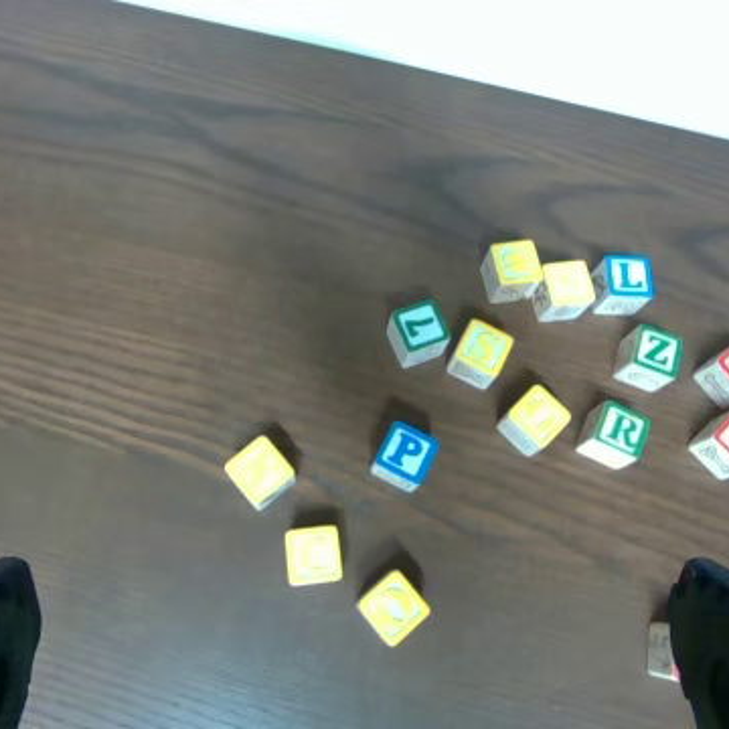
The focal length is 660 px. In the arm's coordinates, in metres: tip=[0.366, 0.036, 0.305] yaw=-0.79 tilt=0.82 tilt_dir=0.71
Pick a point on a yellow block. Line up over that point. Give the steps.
Yellow block: at (314, 565)
Going straight down, the gripper lands at: (306, 610)
Offset right in the image ~ 0.003 m
Offset up in the image ~ 0.023 m
Image right, in the arm's axes = (cos(yaw), sin(yaw)) = (cos(-0.79), sin(-0.79)) = (0.704, -0.710)
Image up, in the arm's axes = (-sin(yaw), cos(yaw)) = (0.710, 0.704)
Move = offset right * image right + offset up * image up = 0.003 * (0.704, -0.710) + 0.023 * (0.710, 0.704) = (0.018, 0.014) m
Goal = tip + move = (0.366, 0.036) + (0.018, 0.014) = (0.384, 0.050) m
Distance to move = sqrt(0.018**2 + 0.014**2) = 0.023 m
Already lined up (within 0.02 m)? 0.023 >= 0.02, so no
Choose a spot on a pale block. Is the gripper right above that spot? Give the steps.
Pale block: at (509, 270)
Going straight down, the gripper lands at: (306, 610)
Offset right in the image ~ 0.126 m
Offset up in the image ~ 0.213 m
Image right, in the arm's axes = (cos(yaw), sin(yaw)) = (cos(-0.79), sin(-0.79)) = (0.704, -0.710)
Image up, in the arm's axes = (-sin(yaw), cos(yaw)) = (0.710, 0.704)
Move = offset right * image right + offset up * image up = 0.126 * (0.704, -0.710) + 0.213 * (0.710, 0.704) = (0.240, 0.060) m
Goal = tip + move = (0.366, 0.036) + (0.240, 0.060) = (0.606, 0.096) m
Distance to move = sqrt(0.240**2 + 0.060**2) = 0.247 m
Lined up (within 0.02 m)? 0.247 >= 0.02, so no
